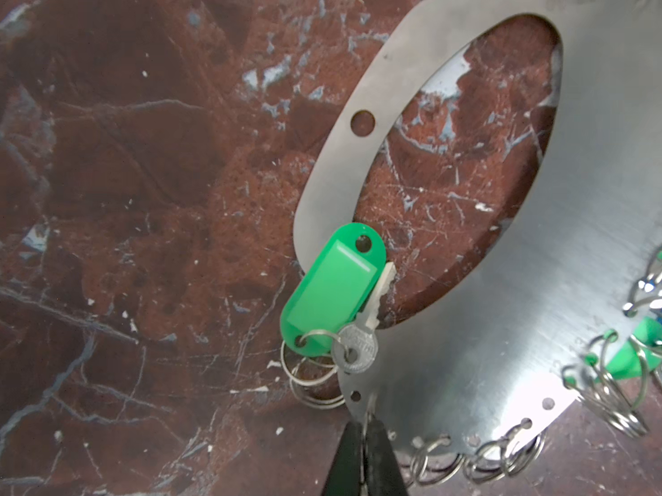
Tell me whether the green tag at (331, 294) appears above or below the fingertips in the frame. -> The green tag at (331, 294) appears above the fingertips in the frame.
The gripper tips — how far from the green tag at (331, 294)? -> The fingertips are 4.5 cm from the green tag at (331, 294).
